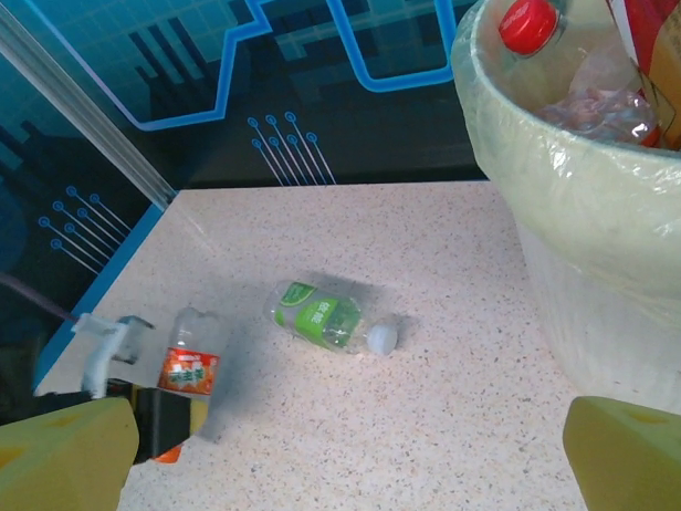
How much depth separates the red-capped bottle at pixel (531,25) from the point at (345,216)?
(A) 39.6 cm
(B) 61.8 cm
A
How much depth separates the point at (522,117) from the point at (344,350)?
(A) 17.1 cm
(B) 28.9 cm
B
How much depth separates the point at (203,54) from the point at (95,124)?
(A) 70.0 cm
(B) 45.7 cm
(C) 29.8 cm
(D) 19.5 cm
D
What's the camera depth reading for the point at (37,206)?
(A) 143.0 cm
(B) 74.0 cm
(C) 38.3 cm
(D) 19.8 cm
B
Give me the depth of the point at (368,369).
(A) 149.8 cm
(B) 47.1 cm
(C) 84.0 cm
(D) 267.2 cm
B
